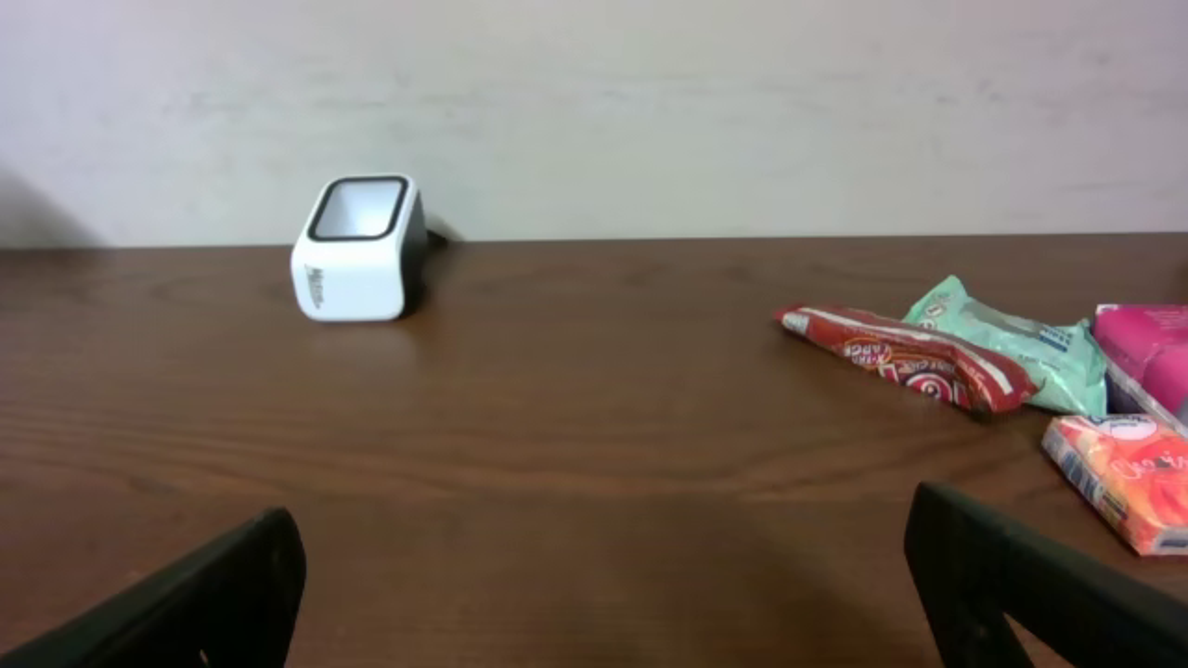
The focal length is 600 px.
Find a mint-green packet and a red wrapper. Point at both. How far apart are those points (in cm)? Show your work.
Mint-green packet: at (1058, 353), depth ≈ 35.4 cm
Red wrapper: at (921, 359), depth ≈ 37.3 cm
Gap across the image ≈ 7.2 cm
Depth gap = 37.3 - 35.4 = 1.9 cm
Straight-line distance = √(gap across the image² + depth gap²) = √(7.2² + 1.9²) = 7.4 cm
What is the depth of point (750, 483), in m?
0.325
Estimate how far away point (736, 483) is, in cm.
32.5
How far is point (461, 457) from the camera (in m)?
0.350
